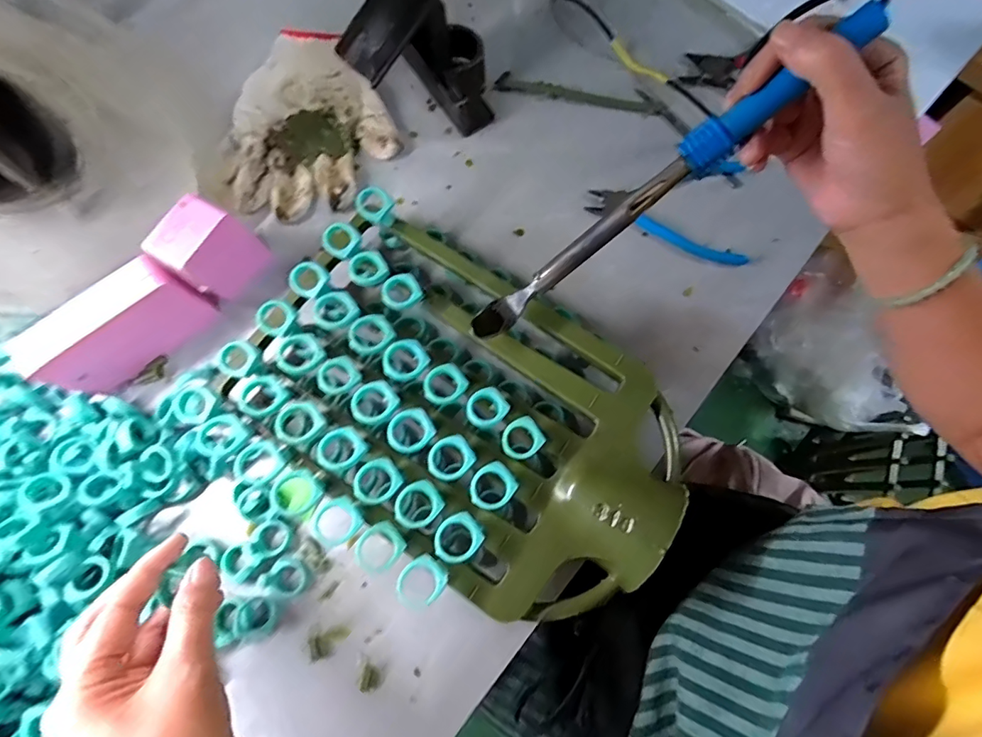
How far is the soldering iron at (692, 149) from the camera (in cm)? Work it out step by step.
Edge pixels: (474, 335), (883, 4)
Physical span parallel to the image plane ≈ 32.3 cm
Span in the image = √((883 − 474)² + (335 − 4)²) = 526 px
Focal length ≈ 490 px
Depth = focal length × physical span / span in the image = 490 × 32.3 / 526 = 30.1 cm
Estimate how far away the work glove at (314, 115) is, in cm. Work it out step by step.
Edge pixels: (292, 30), (292, 224)
Physical span parallel to the image plane ≈ 17.8 cm
Span in the image = 224 − 30 = 194 px
Depth = focal length × physical span / span in the image = 490 × 17.8 / 194 = 45.0 cm
